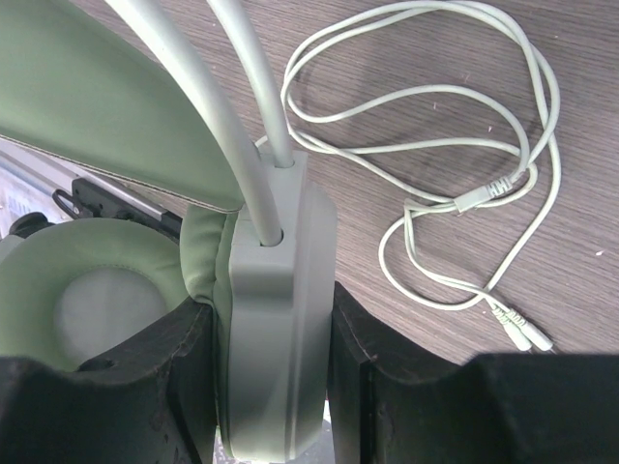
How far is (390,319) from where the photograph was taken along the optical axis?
1.103 ft

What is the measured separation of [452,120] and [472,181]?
40mm

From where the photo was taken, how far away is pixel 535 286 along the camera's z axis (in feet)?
0.90

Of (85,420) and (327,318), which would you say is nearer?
(85,420)

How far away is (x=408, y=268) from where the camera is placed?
312mm

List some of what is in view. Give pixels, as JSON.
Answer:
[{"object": "thin pale cable", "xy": [457, 145]}]

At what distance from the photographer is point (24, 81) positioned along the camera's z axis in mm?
79

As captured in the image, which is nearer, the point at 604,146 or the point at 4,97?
the point at 4,97

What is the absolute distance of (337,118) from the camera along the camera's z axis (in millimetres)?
291

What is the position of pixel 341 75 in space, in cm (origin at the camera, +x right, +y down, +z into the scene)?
(2.1, -10.4, 28.1)

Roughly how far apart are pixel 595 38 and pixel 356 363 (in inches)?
8.94

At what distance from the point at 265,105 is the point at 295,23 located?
21.2 cm

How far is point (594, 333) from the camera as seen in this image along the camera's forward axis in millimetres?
269

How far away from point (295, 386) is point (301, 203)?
0.05 meters

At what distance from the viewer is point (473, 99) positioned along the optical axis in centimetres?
25.1

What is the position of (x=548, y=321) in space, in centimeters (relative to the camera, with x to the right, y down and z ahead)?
(15.5, 5.8, 27.9)

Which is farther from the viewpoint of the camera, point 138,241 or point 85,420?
point 138,241

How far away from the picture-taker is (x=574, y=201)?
0.810 ft
